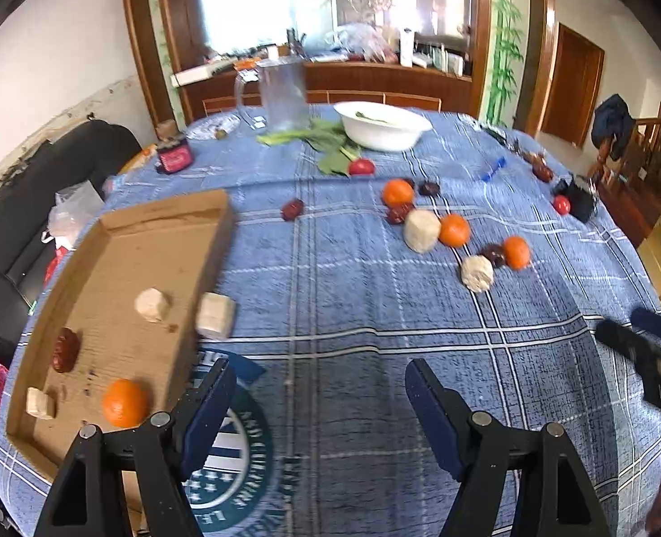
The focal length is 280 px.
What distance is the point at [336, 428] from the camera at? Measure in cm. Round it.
The depth is 15 centimetres.
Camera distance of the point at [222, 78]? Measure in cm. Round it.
The depth is 87 centimetres.
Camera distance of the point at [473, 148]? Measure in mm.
Close to 431 millimetres.
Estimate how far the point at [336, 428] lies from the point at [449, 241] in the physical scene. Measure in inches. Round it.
8 inches
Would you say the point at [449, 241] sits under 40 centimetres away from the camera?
yes
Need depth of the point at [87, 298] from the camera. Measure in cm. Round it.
22 centimetres from the camera.
